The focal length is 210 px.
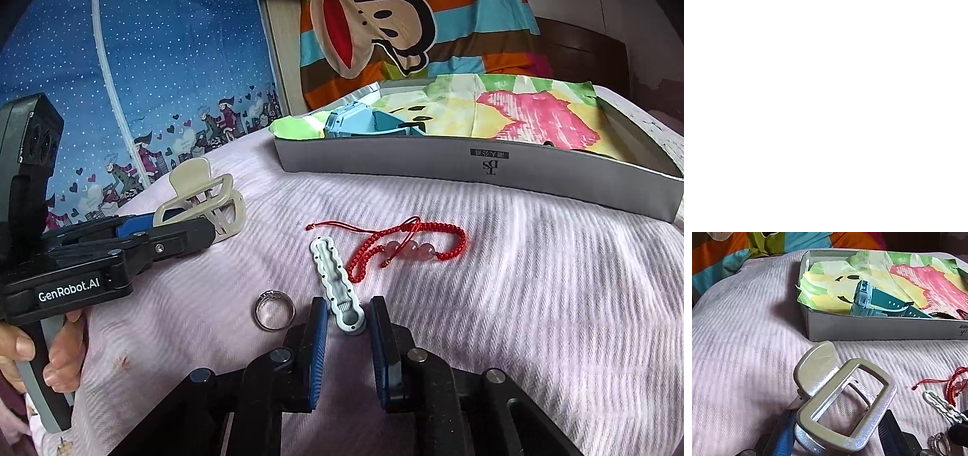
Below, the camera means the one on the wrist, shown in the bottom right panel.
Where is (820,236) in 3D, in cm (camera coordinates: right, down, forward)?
(-6.2, -63.1, 112.8)

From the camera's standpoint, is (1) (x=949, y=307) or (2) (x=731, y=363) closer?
(2) (x=731, y=363)

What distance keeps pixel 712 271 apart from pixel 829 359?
1221 millimetres

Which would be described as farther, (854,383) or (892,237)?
(892,237)

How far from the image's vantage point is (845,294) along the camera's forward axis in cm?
30.2

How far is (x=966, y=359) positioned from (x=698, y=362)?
248 mm

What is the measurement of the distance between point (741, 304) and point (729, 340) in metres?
0.076

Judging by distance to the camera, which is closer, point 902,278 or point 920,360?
point 920,360

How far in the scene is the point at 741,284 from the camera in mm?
279

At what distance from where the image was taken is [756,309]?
0.209m

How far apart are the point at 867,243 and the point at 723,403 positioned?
129.3 centimetres

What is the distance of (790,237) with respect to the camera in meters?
1.105

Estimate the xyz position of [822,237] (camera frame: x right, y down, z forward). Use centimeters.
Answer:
(-4.6, -62.5, 113.1)

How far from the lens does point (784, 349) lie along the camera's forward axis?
164mm

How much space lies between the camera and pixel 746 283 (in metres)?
0.278

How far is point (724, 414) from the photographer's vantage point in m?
0.103

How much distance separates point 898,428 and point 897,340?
13.1cm

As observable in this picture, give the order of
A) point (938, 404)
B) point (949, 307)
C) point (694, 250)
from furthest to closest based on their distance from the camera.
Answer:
point (694, 250), point (949, 307), point (938, 404)

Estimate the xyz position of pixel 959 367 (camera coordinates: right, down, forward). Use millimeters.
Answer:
(129, 22, 182)

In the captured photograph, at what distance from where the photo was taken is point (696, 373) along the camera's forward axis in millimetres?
119

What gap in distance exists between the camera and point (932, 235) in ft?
4.855

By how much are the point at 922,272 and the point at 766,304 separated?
322 mm

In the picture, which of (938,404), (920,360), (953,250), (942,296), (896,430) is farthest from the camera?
(953,250)
